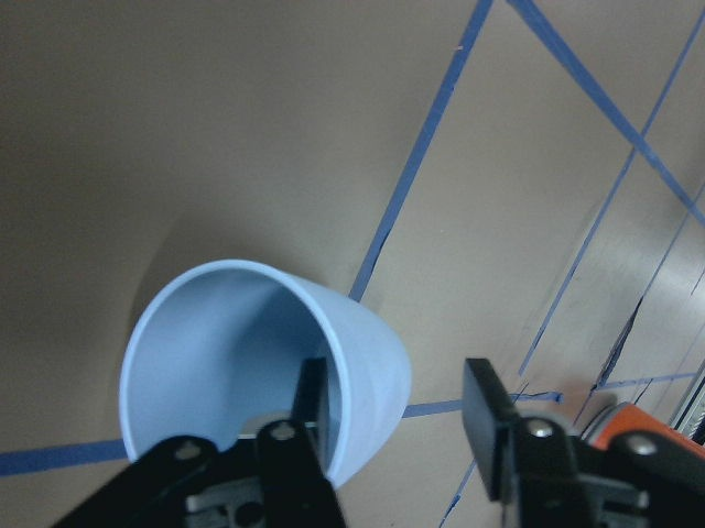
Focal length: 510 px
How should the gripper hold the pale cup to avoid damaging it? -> Pinch its wall gently
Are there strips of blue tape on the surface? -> Yes, several strips of blue tape cross the surface.
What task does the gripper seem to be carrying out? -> Grasping a cup by its wall
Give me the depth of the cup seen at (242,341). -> 20.4 centimetres
